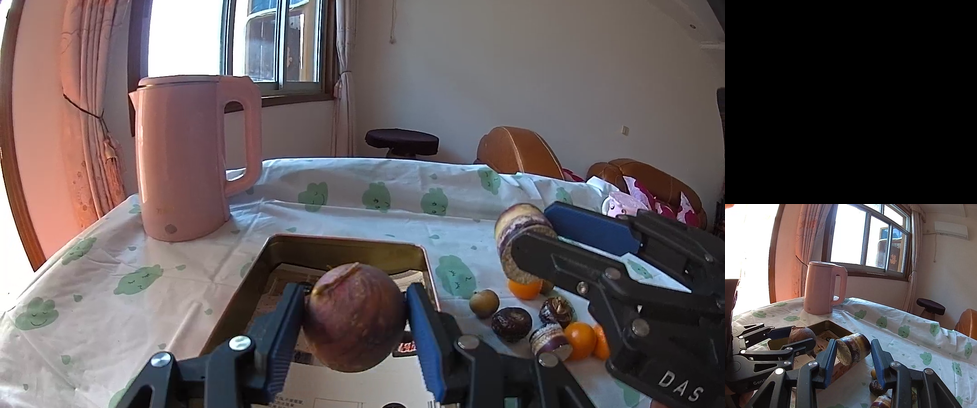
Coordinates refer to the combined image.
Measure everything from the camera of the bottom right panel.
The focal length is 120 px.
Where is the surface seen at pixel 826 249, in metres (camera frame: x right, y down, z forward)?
(-0.263, -0.606, 1.090)

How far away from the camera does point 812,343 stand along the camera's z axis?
0.158 metres

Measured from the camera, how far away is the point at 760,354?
0.088 m

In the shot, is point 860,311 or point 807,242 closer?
point 860,311

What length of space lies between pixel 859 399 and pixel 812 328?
0.729ft

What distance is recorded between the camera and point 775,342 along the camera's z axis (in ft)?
0.725

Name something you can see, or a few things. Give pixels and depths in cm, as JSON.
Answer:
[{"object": "tin", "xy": [836, 327], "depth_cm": 32.9}]

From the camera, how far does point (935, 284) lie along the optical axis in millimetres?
1887

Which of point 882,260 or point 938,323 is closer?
point 938,323

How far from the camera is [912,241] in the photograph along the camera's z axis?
1.779 metres

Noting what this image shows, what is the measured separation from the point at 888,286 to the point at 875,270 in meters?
0.385

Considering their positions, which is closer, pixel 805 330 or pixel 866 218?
pixel 805 330

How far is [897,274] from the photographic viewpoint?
200.4 centimetres

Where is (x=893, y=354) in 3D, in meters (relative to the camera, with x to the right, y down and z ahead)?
(0.117, 0.133, 0.277)

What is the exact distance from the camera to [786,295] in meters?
1.020

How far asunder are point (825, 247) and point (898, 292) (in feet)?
5.213

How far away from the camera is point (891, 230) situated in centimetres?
155.9
